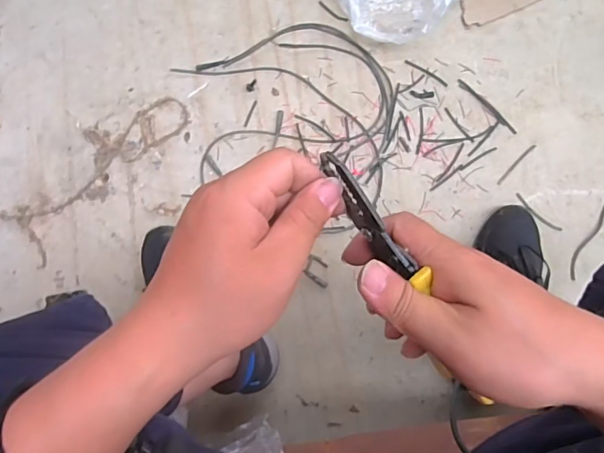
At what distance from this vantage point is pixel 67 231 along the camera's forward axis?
29.79 inches

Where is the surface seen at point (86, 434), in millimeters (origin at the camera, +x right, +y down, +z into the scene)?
(-89, 86, 210)

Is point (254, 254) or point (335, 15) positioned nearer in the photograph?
point (254, 254)

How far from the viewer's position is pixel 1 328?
0.42 m

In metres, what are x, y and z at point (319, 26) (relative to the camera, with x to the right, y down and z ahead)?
(0.029, -0.335, 0.735)

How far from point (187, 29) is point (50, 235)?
39.8cm

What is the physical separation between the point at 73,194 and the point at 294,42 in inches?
17.11

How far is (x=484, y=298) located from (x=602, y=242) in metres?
0.67

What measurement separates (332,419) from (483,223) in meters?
0.39

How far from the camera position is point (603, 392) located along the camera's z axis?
20.3cm

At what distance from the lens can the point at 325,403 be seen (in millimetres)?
748

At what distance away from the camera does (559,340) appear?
0.681 feet

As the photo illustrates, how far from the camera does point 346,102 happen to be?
745mm

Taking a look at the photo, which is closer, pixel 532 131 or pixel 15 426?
pixel 15 426

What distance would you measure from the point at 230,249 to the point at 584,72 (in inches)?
31.20

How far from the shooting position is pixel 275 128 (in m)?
0.75

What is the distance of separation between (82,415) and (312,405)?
58.3 centimetres

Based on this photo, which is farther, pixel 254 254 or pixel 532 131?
pixel 532 131

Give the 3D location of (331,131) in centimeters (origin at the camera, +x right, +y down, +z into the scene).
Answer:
(5.0, -15.9, 74.5)

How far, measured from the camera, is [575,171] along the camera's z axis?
2.417 feet

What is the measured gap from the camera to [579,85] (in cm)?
74.3
